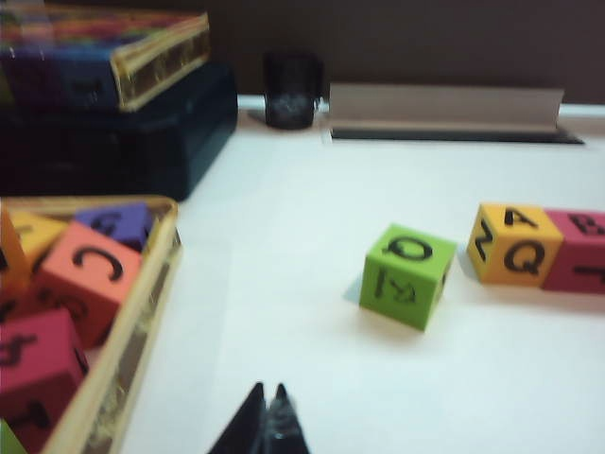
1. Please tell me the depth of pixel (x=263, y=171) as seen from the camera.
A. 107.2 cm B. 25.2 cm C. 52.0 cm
C
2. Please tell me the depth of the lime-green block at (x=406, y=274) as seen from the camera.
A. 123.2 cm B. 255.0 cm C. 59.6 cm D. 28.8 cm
D
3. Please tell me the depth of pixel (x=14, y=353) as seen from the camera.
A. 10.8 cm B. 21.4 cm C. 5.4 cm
B
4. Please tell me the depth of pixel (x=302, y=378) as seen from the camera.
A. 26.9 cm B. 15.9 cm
A
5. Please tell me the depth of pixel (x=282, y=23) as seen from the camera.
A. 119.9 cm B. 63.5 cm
B
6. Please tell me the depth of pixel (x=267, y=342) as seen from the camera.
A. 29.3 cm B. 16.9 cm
A
